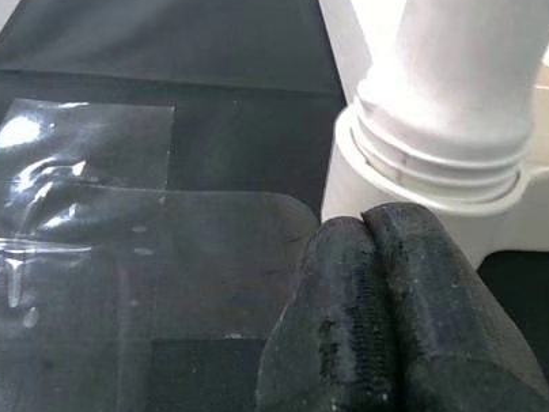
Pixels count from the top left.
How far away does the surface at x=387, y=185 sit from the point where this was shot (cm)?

About 13.6 cm from the camera.

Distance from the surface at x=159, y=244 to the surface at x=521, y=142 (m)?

Best guess: 0.108 m.

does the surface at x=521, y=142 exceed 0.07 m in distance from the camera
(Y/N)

Y

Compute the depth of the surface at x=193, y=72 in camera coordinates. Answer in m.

Looks like 0.251 m.

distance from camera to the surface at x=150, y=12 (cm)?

The depth is 29.0 cm.

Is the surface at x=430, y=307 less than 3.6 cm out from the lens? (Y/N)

N

